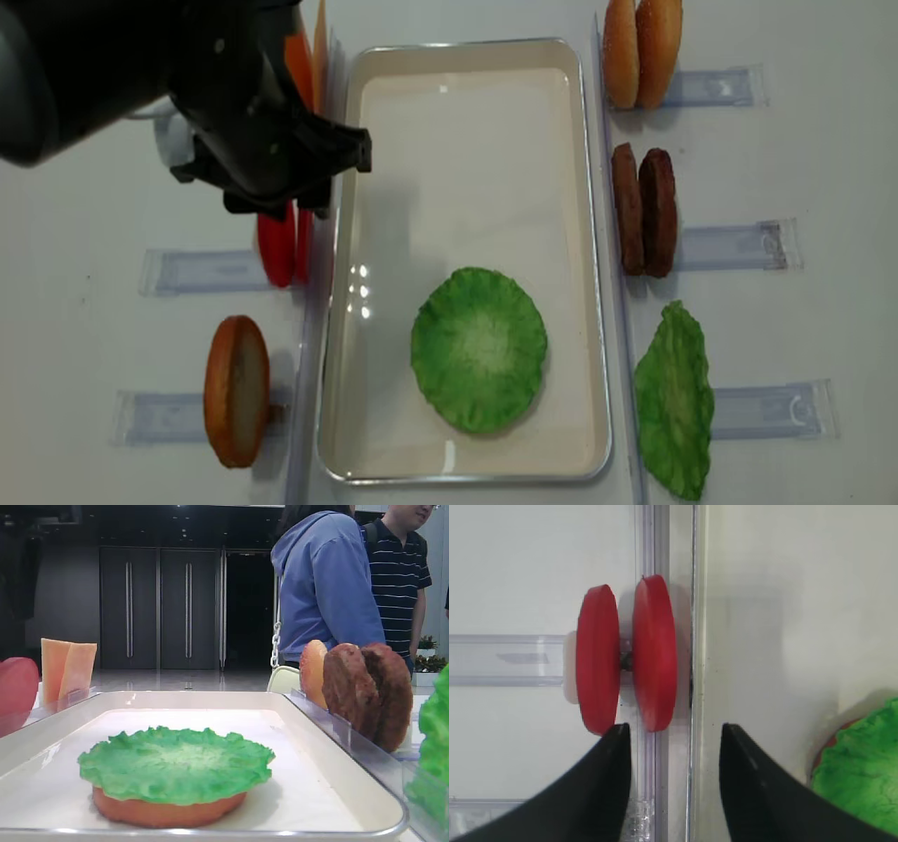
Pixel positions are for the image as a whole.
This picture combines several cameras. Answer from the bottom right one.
Input: How far forward, along the gripper's axis, is the tray at [696, 716] from the tips of the jaws? Give it in centimetres. Just the number.
Output: 10.1
Input: State the lateral offset of the tray at [696, 716] with respect to the gripper tips. Give it in centimetres. Just the number. Use signs: + is left.
Output: -1.5
